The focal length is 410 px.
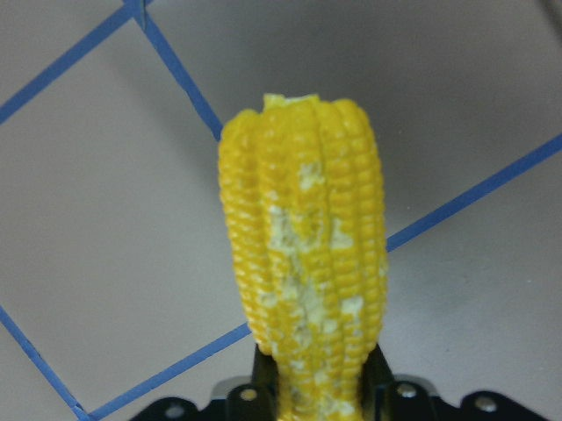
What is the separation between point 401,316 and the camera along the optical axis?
32.7 centimetres

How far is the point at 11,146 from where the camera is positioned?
1.025 ft

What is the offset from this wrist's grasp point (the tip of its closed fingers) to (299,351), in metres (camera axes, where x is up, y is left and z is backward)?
(0.012, 0.007, 0.028)

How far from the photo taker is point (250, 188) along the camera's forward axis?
4.75 inches

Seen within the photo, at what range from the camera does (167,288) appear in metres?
0.335

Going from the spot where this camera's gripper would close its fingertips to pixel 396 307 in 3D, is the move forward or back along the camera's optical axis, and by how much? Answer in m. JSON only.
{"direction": "forward", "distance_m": 0.166}

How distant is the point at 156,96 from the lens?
0.305 metres

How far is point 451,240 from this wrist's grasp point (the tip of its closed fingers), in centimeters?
19.5

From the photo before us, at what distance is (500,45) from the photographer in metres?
0.284

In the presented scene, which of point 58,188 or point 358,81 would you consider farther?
point 58,188

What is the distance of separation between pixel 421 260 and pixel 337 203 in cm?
22.0

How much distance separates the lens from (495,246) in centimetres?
31.1

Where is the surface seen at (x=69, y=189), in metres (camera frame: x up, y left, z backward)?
(0.018, 0.168, -0.319)

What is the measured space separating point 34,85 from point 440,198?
1.032ft

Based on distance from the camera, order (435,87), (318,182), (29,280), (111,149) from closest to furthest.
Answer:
(318,182) → (435,87) → (111,149) → (29,280)

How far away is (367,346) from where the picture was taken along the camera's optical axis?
140 mm

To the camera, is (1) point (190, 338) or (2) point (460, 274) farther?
(1) point (190, 338)

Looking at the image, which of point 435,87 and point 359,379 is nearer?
point 359,379

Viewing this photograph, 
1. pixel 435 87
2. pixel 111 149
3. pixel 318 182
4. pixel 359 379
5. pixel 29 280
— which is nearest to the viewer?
pixel 318 182

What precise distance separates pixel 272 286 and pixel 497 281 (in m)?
0.256

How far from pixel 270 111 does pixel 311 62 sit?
7.51 inches

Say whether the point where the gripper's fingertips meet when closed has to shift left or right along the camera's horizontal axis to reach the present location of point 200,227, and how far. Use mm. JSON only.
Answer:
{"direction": "left", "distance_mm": 78}

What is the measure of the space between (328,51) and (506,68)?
12.5 centimetres

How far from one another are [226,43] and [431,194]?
188mm

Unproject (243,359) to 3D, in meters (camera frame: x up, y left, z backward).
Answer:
(-0.124, 0.033, -0.343)

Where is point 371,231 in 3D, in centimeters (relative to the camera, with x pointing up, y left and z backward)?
(-0.6, -2.7, -12.5)

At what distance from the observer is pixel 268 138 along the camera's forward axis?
0.387ft
